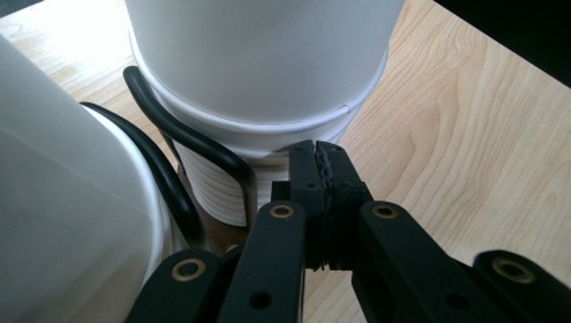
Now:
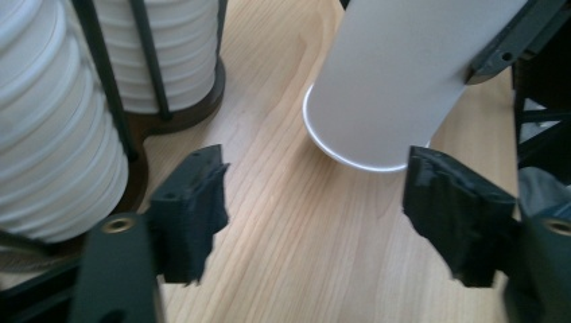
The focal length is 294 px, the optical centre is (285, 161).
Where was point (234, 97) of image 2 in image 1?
hidden
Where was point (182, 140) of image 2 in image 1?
hidden
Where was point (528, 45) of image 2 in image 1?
moved
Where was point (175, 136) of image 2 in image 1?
hidden
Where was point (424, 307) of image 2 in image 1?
out of view
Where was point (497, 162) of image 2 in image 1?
out of view
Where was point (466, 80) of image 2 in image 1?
moved
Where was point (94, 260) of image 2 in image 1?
on the gripper
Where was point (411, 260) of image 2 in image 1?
out of view
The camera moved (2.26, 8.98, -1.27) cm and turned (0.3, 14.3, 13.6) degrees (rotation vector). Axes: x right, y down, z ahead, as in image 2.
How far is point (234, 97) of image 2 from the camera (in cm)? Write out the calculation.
Same point in image 1: hidden, so can't triangulate
Depth ≈ 24.3 cm
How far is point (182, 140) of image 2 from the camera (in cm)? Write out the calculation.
Same point in image 1: hidden, so can't triangulate
Depth ≈ 21.2 cm
